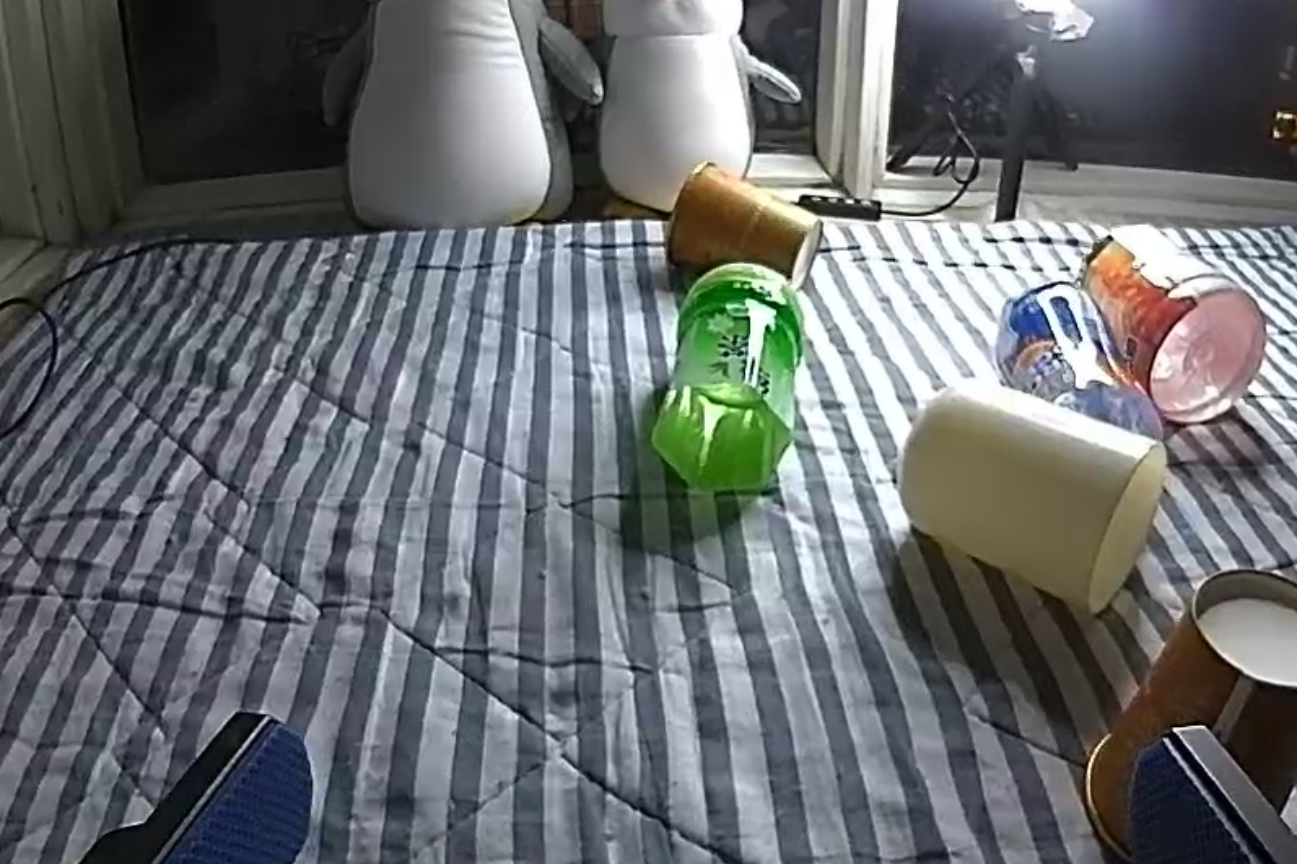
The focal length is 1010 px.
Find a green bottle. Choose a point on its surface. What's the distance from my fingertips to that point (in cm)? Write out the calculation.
Where the fingertips would meet: pixel (722, 688), depth ≈ 13.1 cm
Green bottle: pixel (721, 430), depth ≈ 43.8 cm
Ahead = object depth - fingertip depth = 43.8 - 13.1 = 30.7 cm
Right of the fingertips ≈ -0.1 cm
Down from the fingertips ≈ -3.3 cm
Total distance = sqrt(ahead^2 + right^2 + down^2) = sqrt(30.7^2 + (-0.1)^2 + (-3.3)^2) = 30.9 cm
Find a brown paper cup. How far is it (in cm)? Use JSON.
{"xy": [1255, 658], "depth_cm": 24.9}
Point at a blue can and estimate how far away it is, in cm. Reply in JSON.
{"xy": [1056, 350], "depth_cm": 46.2}
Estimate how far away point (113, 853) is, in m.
0.080
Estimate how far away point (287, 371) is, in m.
0.540
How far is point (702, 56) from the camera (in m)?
0.709
